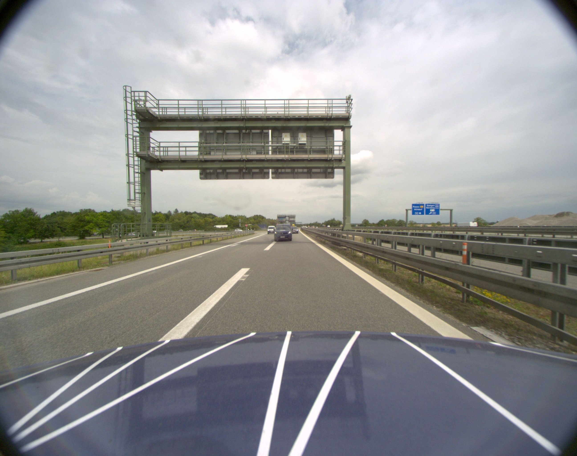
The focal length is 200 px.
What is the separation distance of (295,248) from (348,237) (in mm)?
3824

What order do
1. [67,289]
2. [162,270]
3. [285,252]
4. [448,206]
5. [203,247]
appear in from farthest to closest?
[448,206], [203,247], [285,252], [162,270], [67,289]

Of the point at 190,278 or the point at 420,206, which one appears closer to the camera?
the point at 190,278

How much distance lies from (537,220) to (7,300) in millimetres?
116723

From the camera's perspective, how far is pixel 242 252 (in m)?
13.6

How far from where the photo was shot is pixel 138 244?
11652mm

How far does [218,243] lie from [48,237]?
345 ft

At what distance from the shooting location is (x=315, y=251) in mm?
12597

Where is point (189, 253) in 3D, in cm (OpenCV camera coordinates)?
(-684, 157, 1392)

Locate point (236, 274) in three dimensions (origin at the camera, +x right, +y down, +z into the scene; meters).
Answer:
(-1.88, 1.56, 7.10)

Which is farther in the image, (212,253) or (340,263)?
(212,253)

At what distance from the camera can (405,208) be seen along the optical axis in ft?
233

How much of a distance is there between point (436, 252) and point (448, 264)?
4.86 m

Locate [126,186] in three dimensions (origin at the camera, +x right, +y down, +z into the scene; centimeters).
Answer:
(-1071, -288, 1335)

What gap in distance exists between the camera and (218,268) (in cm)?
845

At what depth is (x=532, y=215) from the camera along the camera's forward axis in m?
78.6

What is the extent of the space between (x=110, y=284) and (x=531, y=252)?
11.0 m

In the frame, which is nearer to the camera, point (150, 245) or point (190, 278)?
point (190, 278)

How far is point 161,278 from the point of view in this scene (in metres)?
6.94

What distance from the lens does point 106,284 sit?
6488 millimetres

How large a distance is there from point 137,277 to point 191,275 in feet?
6.19

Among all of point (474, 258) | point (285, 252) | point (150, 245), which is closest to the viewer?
point (474, 258)

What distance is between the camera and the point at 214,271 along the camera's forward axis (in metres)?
7.80
